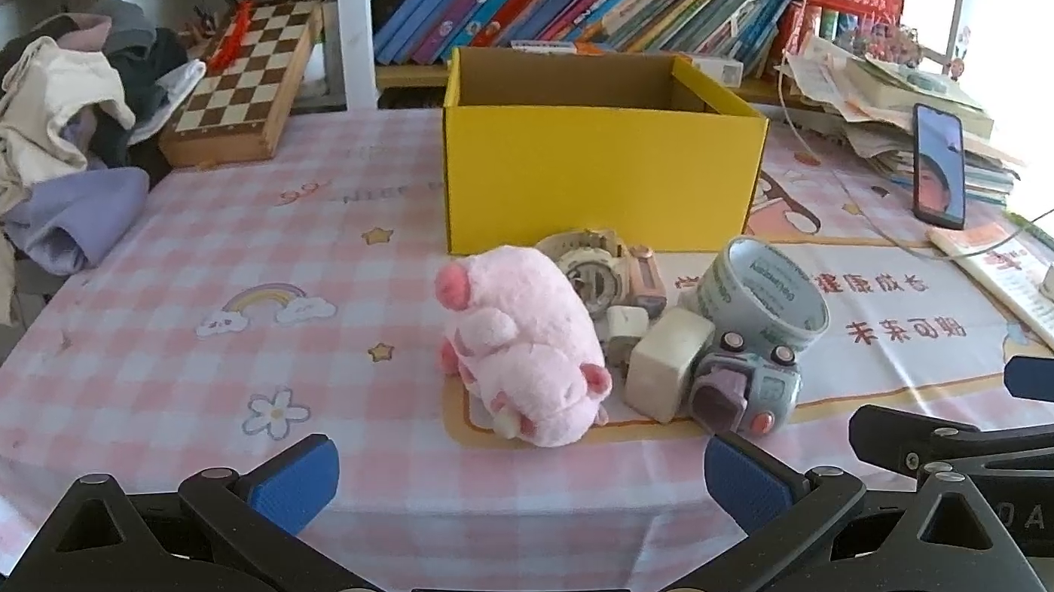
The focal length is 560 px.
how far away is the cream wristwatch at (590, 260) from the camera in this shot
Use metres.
~0.346 metres.

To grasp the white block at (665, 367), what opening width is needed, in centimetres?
~3.2 centimetres.

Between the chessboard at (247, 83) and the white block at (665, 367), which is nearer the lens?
The white block.

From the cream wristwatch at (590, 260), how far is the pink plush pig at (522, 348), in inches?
~4.1 inches.

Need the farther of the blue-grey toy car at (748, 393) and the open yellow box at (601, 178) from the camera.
The open yellow box.

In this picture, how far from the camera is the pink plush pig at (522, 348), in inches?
~10.3 inches.

